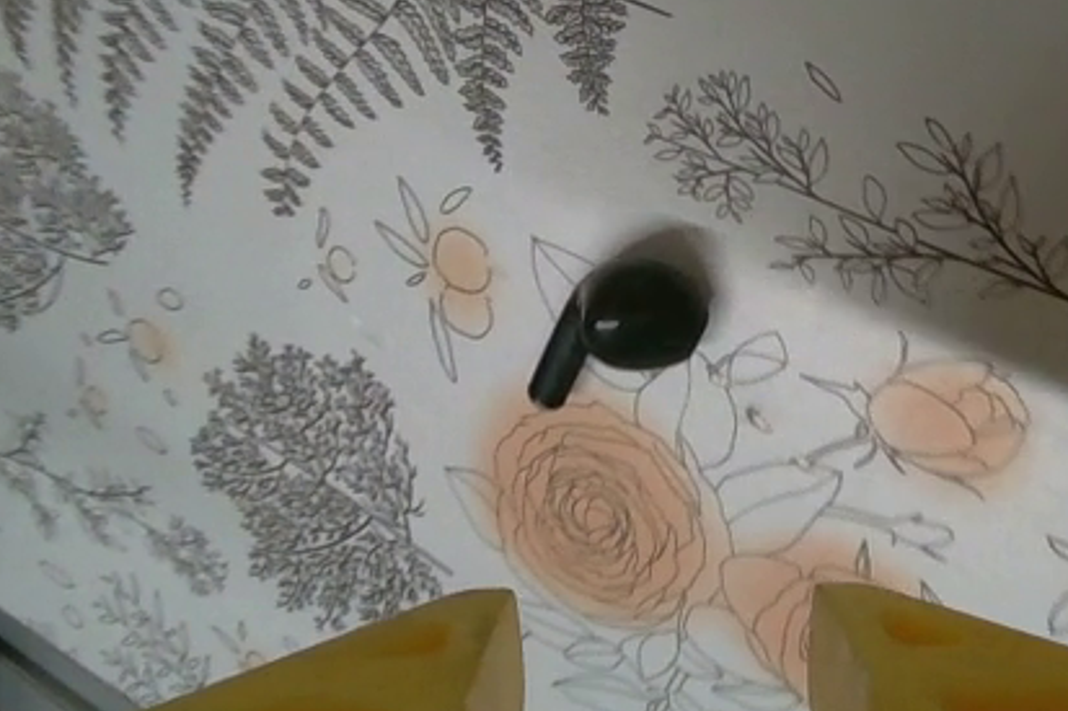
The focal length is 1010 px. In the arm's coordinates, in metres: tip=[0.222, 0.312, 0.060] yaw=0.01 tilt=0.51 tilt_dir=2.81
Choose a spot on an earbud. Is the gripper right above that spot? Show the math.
Earbud: at (637, 314)
Spot straight below the gripper: (825, 434)
Gap right in the picture ≈ -0.022 m
Gap up in the picture ≈ 0.016 m
Picture right, in the arm's axes = (cos(yaw), sin(yaw)) = (cos(0.01), sin(0.01)) = (1.000, 0.010)
Picture up, in the arm's axes = (-sin(yaw), cos(yaw)) = (-0.010, 1.000)
Move = gap right × picture right + gap up × picture up = -0.022 × (1.000, 0.010) + 0.016 × (-0.010, 1.000) = (-0.022, 0.016) m
Goal = tip + move = (0.222, 0.312) + (-0.022, 0.016) = (0.200, 0.328) m
Length of the move = √((-0.022)² + 0.016²) = 0.027 m
Lined up (within 0.02 m)? 0.027 ≥ 0.02, so no
